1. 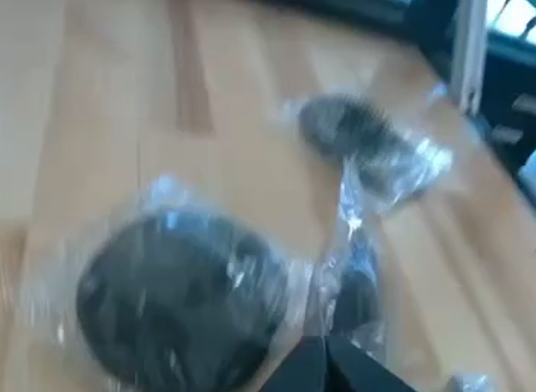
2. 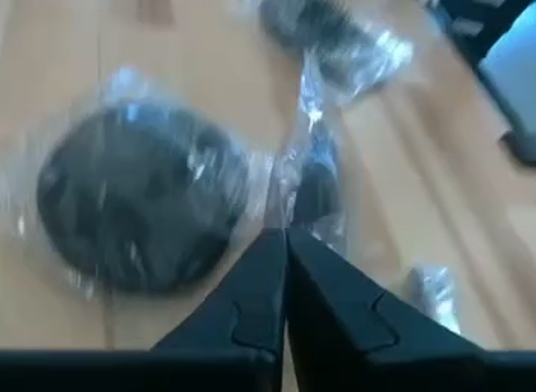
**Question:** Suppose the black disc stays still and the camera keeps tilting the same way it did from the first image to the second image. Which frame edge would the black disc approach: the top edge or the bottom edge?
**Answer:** The top edge.

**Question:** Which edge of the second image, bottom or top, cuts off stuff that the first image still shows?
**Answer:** Top.

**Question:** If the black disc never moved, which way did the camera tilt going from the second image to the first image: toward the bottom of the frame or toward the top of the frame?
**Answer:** Toward the top of the frame.

